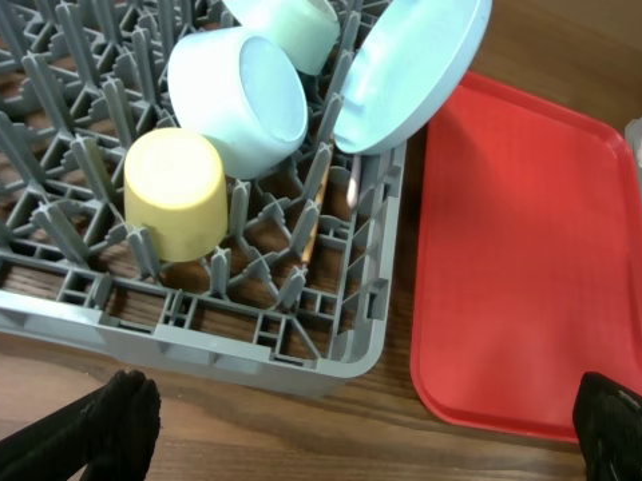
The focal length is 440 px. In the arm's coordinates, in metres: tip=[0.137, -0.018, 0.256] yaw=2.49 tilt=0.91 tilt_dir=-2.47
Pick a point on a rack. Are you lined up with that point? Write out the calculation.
Rack: pixel (206, 340)
Where the gripper would land if it went straight down: (259, 419)
Offset right in the picture ≈ -0.042 m
Offset up in the picture ≈ 0.040 m
Picture right, in the arm's axes = (cos(yaw), sin(yaw)) = (cos(2.49), sin(2.49)) = (-0.795, 0.606)
Picture up, in the arm's axes = (-sin(yaw), cos(yaw)) = (-0.606, -0.795)
Move = offset right × picture right + offset up × picture up = -0.042 × (-0.795, 0.606) + 0.040 × (-0.606, -0.795) = (0.009, -0.057) m
New position = tip + move = (0.137, -0.018) + (0.009, -0.057) = (0.146, -0.075) m
Length of the move = √(0.009² + (-0.057)²) = 0.058 m
Lined up (within 0.02 m)? 0.058 ≥ 0.02, so no
